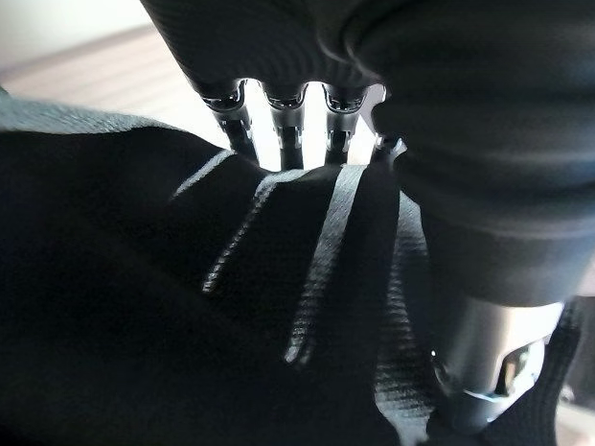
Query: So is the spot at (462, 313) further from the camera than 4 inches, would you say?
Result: no
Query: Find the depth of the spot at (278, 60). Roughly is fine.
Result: 3 inches
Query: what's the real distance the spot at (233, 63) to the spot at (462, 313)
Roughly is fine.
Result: 3 inches
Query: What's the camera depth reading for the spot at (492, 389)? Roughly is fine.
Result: 3 inches
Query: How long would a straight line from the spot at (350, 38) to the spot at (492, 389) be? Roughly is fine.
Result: 3 inches
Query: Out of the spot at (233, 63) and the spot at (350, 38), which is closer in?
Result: the spot at (350, 38)
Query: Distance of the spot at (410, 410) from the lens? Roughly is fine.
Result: 3 inches
